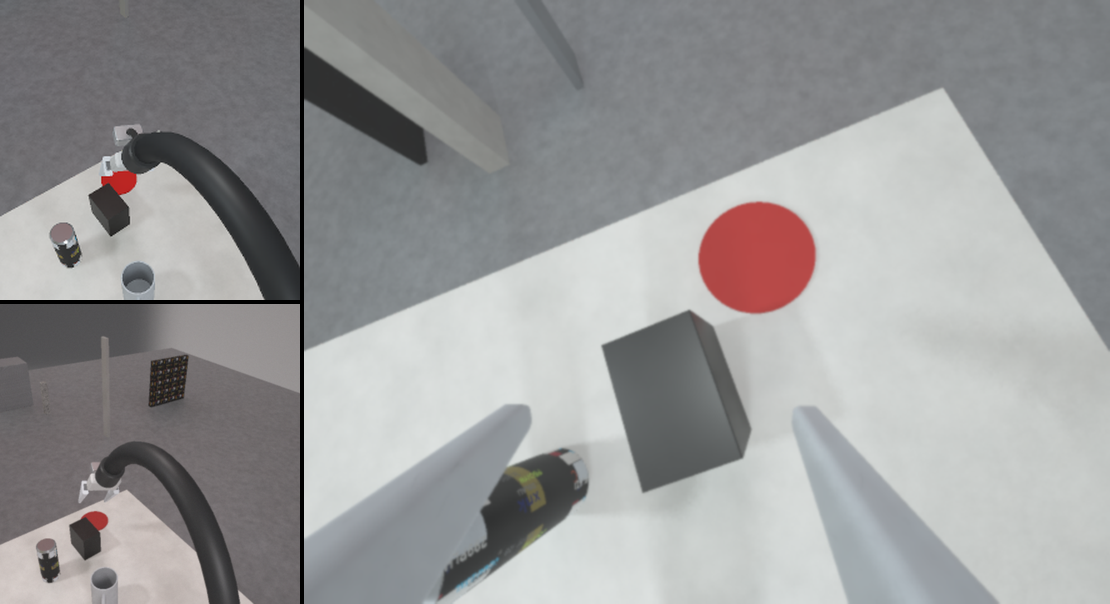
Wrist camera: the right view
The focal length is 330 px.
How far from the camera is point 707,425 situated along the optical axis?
18.3 cm

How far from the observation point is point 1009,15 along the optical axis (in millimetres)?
1230

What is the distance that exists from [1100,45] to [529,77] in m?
2.278

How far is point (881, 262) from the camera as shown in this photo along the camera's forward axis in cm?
26.5

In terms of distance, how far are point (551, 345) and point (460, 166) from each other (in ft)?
5.857

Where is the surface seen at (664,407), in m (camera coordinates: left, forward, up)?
(0.025, 0.189, -0.060)

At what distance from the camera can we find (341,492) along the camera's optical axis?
31.7 centimetres

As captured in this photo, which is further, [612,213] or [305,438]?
[612,213]

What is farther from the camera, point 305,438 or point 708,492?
point 305,438

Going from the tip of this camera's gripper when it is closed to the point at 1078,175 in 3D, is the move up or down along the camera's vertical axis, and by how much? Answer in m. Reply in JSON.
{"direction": "up", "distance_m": 0.444}

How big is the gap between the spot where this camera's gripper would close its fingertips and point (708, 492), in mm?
203

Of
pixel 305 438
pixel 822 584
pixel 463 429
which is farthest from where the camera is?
pixel 305 438

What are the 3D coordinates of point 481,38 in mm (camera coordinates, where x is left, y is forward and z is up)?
(1176, 1729, 1372)

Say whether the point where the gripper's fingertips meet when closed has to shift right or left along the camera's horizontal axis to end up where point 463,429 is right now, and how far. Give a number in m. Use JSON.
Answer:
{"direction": "left", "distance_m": 0.212}

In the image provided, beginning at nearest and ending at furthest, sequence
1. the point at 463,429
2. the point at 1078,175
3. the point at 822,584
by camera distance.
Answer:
the point at 822,584
the point at 463,429
the point at 1078,175

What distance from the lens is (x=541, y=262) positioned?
1.062 ft

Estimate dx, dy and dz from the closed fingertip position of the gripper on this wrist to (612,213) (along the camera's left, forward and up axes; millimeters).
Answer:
(379, 1294, 401)

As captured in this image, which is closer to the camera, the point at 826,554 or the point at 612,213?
the point at 826,554

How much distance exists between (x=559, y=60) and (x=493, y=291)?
1.520 m

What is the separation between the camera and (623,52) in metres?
1.535

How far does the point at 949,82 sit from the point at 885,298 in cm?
146.7

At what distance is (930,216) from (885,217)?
0.109 feet

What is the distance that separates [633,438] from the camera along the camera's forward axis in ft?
0.619

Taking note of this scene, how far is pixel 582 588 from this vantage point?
0.260 m

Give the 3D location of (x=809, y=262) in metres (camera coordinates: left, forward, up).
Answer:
(-0.084, 0.271, 0.032)

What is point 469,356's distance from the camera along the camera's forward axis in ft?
1.045

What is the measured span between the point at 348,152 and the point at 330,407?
2.250m
